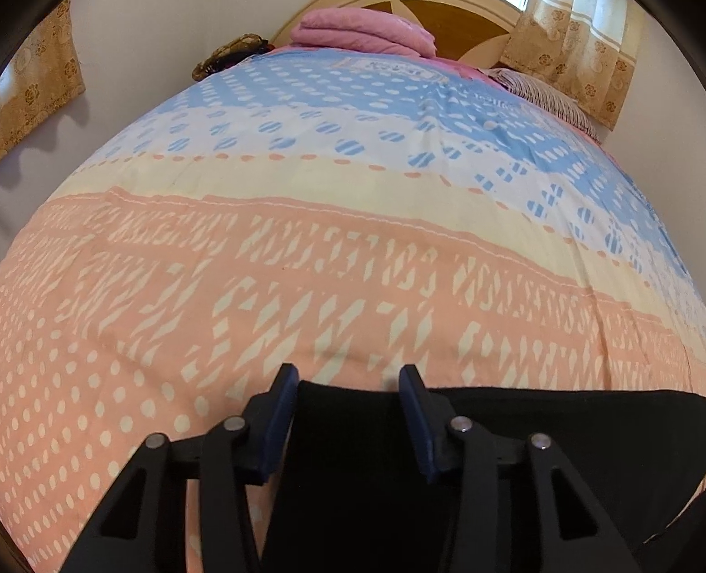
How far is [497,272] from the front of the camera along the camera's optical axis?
0.609 ft

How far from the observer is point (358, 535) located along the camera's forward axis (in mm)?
79

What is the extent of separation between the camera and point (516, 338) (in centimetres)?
15.7

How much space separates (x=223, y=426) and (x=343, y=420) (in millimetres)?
54

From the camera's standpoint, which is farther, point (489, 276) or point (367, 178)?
point (367, 178)

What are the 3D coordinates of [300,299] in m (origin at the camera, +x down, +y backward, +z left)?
(0.007, -0.157, 0.030)

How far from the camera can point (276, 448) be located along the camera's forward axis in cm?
7.4

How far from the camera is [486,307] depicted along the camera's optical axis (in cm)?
16.8

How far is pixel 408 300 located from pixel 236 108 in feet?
1.232

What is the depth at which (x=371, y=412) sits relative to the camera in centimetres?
11.1

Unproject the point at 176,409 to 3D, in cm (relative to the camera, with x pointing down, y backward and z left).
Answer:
(6.2, -11.0, 9.0)

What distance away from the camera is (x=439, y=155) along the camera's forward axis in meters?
0.267

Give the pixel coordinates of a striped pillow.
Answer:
(552, 96)

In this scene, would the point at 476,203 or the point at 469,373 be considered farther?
the point at 476,203

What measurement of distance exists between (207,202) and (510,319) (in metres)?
0.243

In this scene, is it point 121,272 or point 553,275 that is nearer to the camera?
point 121,272

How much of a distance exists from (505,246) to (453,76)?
83.5 centimetres

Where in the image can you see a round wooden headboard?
[445, 14]

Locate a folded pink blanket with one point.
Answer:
[369,29]

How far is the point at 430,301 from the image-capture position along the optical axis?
165 mm
